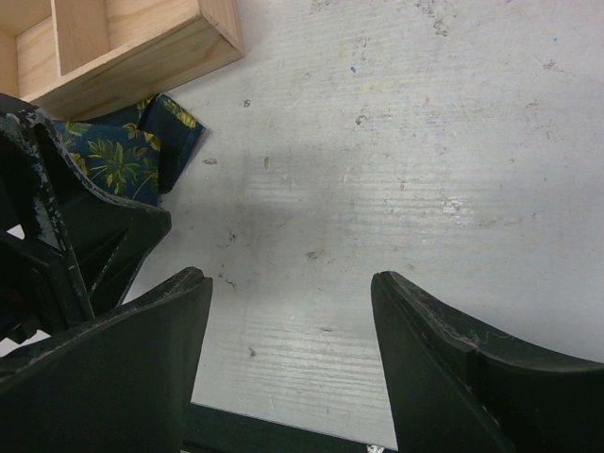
Which is nearer to the camera, would you say: the point at 23,326 or the point at 508,182? the point at 23,326
Which of these is closer to the viewer: the point at 349,271 or the point at 165,130? the point at 349,271
Camera distance of the point at 237,135? Report lengths in m. around 0.265 metres
